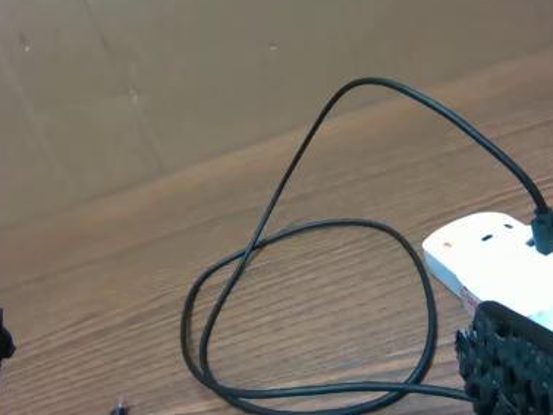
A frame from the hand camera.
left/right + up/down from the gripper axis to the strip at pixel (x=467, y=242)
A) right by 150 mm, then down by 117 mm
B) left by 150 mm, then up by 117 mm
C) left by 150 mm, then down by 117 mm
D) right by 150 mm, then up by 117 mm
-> A
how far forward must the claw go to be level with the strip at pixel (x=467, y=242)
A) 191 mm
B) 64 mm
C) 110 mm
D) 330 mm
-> A
